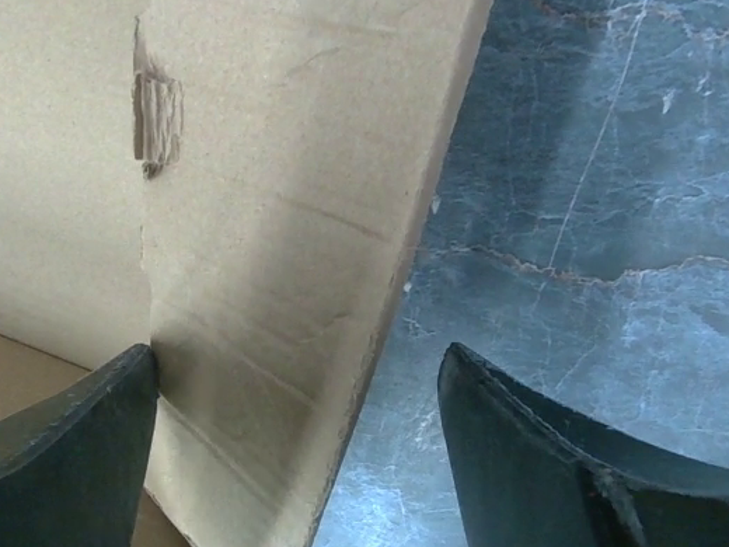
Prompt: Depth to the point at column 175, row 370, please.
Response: approx. 14.3 centimetres

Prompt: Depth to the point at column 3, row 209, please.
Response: approx. 18.4 centimetres

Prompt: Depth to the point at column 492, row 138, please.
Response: approx. 15.6 centimetres

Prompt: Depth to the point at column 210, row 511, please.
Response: approx. 14.3 centimetres

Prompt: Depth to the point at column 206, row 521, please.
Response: approx. 14.5 centimetres

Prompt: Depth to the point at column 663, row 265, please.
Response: approx. 15.7 centimetres

